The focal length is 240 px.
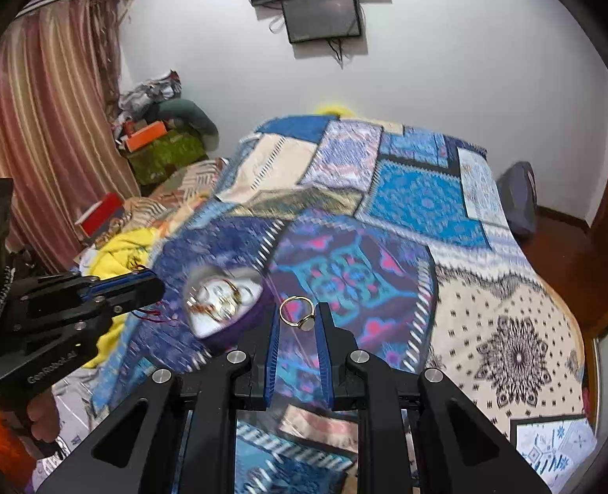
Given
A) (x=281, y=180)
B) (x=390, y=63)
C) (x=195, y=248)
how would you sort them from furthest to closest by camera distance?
(x=390, y=63) > (x=281, y=180) > (x=195, y=248)

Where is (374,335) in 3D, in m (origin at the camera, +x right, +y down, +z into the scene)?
(0.071, 0.087, 0.223)

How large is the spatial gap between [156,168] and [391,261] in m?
1.654

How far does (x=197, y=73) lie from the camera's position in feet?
4.163

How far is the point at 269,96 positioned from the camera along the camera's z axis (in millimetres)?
1307

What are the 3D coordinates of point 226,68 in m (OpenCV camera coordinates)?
(-0.488, -1.173, 1.210)

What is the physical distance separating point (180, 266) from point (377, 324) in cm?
27.2

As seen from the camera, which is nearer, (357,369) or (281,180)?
(357,369)

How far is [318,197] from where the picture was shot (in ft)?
1.452

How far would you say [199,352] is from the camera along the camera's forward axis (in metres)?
0.226

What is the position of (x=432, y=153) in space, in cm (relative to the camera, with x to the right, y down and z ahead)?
(35.2, -25.3, 55.8)

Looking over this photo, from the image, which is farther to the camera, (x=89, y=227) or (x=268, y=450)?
(x=89, y=227)

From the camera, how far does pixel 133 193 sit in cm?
150.6

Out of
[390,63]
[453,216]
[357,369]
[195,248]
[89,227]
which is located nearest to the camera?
[357,369]

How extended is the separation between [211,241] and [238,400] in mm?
313

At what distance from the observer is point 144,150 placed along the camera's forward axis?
4.146 feet

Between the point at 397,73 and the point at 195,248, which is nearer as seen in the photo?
the point at 195,248

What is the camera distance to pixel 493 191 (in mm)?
475

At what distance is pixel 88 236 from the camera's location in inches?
33.71

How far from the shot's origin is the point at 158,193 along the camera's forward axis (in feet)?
3.439

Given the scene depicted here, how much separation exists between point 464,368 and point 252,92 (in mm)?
1656

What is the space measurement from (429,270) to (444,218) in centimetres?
22.8

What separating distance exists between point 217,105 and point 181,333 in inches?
66.30
